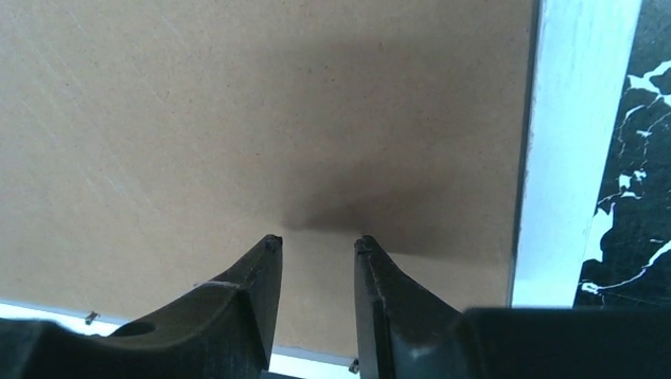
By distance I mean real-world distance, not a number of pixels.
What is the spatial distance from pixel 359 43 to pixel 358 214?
0.056 meters

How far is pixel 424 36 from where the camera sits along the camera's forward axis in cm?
10.5

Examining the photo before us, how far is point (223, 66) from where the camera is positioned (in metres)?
0.126

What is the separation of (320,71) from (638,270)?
0.125 metres

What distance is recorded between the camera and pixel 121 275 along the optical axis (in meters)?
0.214

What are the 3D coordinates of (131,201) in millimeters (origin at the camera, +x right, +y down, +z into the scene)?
(-78, 5, 176)

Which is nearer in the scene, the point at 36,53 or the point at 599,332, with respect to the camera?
the point at 599,332

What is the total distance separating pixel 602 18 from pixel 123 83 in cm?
12.8

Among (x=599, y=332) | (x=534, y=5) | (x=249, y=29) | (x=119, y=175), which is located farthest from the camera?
(x=119, y=175)

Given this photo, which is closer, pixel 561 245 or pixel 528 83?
pixel 528 83

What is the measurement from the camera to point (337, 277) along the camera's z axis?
172 millimetres

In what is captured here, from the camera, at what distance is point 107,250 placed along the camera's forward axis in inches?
8.00

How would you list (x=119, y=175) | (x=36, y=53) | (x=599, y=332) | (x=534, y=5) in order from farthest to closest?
(x=119, y=175), (x=36, y=53), (x=534, y=5), (x=599, y=332)

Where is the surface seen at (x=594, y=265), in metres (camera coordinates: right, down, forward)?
(0.089, 0.026, 0.156)

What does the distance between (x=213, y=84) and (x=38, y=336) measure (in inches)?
4.12

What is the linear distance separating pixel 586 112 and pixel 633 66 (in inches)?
0.94

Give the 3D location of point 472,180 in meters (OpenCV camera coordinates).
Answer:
(0.038, -0.002, 0.126)

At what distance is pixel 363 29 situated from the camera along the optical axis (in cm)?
10.8

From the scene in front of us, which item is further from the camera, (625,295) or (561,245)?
(625,295)

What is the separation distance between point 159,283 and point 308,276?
7.8 cm

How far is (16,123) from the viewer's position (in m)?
0.167

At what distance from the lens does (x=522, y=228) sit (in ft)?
0.426

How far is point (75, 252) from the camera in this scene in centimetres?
21.3
